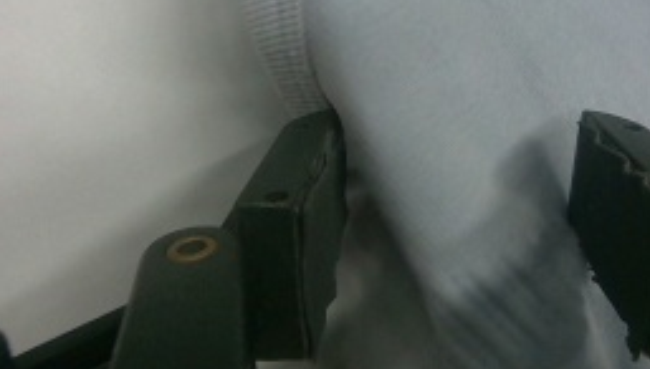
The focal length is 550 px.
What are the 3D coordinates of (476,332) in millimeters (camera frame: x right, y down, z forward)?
(28, 27, 100)

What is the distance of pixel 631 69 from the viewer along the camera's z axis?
0.161 m

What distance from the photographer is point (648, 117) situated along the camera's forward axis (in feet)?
0.525

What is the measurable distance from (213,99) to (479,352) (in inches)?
2.99

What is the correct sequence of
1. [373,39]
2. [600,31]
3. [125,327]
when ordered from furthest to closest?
[600,31], [373,39], [125,327]

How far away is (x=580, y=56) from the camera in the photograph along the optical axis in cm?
15.4

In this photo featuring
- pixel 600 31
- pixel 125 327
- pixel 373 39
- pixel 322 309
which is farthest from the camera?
pixel 600 31

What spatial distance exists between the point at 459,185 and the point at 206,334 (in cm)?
6.5

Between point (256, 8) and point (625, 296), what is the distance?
3.09 inches

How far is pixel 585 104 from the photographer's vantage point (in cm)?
14.9

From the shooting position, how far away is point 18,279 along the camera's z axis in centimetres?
10.5

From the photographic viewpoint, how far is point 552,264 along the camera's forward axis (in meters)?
0.109

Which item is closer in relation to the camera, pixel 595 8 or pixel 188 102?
pixel 188 102

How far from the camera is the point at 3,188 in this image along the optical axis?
11.0 centimetres

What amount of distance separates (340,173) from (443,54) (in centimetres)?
4.6

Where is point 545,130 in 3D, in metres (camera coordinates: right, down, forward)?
(0.056, -0.014, 0.133)

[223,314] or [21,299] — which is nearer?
[223,314]

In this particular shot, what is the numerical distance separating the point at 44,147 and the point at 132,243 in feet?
0.084

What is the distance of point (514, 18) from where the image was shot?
0.485ft

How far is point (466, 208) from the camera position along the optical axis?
0.355 feet

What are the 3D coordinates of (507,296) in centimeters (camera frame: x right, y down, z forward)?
(3.5, 2.2, 10.4)

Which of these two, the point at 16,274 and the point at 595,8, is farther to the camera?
the point at 595,8

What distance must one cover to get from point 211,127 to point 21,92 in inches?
1.43
